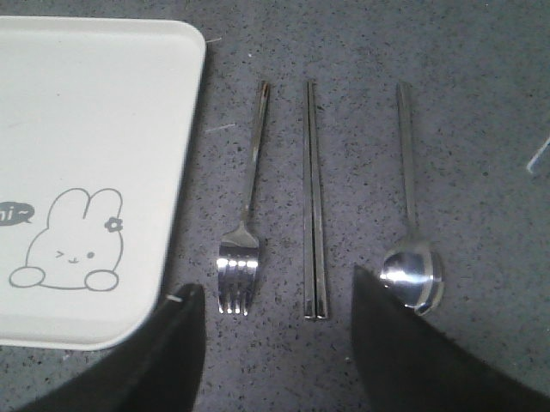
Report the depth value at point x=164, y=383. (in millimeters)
In this image, the depth of point x=164, y=383 is roughly 78 millimeters.

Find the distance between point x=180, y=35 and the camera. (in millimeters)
Point x=180, y=35 appears at a camera distance of 363 millimeters.

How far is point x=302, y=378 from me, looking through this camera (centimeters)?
Point x=302, y=378 is at a depth of 23.2 centimeters.

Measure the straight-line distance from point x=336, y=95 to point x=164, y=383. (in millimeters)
From point x=336, y=95 to point x=164, y=383 it is 287 millimeters.

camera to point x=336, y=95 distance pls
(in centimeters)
Point x=336, y=95 has a depth from the camera of 33.2 centimeters.

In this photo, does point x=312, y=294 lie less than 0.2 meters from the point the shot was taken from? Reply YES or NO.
NO

